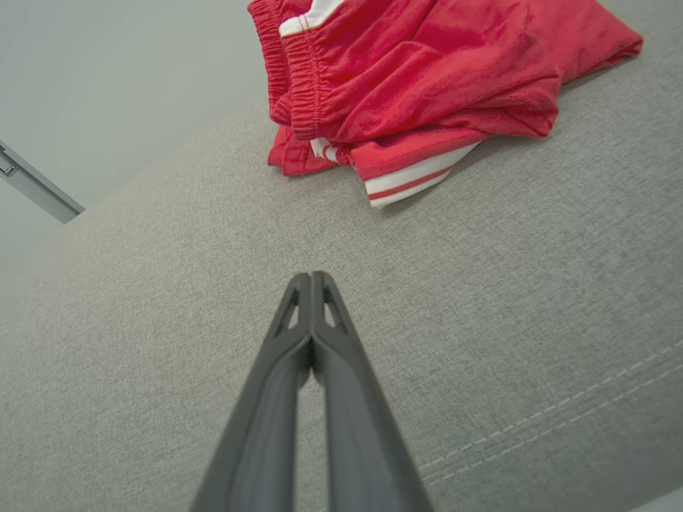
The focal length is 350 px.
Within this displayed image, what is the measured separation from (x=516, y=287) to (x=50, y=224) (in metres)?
0.933

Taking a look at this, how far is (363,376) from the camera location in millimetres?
67

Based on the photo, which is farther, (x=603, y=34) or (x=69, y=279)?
(x=69, y=279)

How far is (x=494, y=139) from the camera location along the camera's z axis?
0.203 meters

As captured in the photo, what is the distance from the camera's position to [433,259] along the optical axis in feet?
0.592

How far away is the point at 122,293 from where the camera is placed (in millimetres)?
250

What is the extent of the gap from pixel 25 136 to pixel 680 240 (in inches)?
35.80

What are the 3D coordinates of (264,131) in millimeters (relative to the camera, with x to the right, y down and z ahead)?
(-70, -113, 314)

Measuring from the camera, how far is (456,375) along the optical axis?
15.8cm

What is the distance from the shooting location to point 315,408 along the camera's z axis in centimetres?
16.7

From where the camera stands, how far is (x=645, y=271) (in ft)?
0.500

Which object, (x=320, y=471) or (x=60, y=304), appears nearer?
(x=320, y=471)

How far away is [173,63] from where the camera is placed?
1.995 feet

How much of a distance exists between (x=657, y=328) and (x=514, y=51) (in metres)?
0.134

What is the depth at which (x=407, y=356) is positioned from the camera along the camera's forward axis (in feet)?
0.542

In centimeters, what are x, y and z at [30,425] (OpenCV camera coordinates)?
(-21.6, 11.9, 21.5)

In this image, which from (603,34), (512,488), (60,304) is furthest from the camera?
(60,304)

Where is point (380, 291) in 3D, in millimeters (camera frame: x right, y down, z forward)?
(20, 18, 181)

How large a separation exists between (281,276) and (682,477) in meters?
0.196

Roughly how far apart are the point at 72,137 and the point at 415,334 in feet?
2.590

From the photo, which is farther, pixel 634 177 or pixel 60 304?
pixel 60 304

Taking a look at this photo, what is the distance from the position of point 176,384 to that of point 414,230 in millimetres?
160

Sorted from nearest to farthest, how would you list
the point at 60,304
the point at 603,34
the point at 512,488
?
1. the point at 512,488
2. the point at 603,34
3. the point at 60,304
